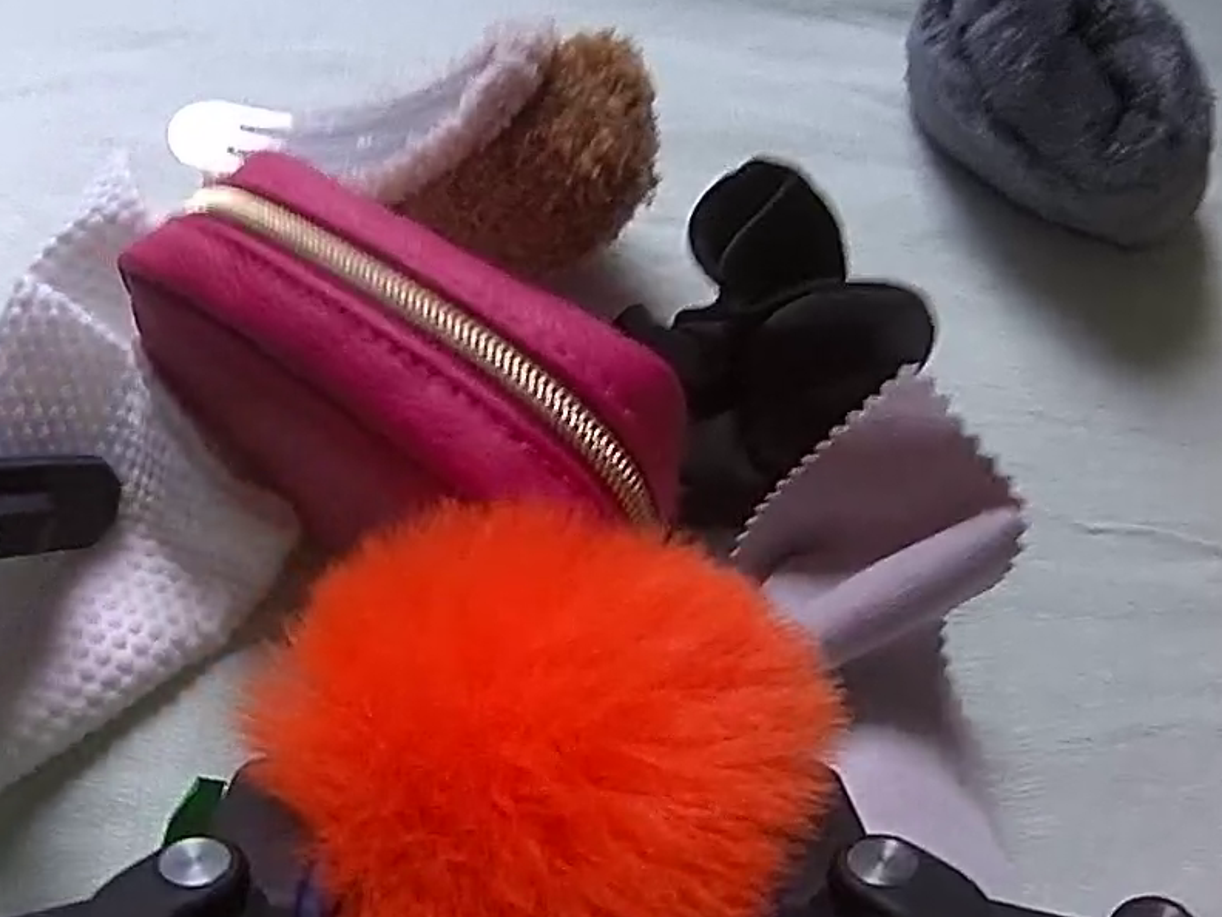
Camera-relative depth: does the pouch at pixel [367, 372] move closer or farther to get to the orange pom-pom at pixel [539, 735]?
closer
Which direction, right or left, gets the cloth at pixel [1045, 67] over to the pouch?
left
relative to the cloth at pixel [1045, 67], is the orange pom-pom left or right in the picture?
left
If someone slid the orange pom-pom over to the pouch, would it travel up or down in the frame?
up
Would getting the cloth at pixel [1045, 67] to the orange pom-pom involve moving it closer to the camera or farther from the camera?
closer
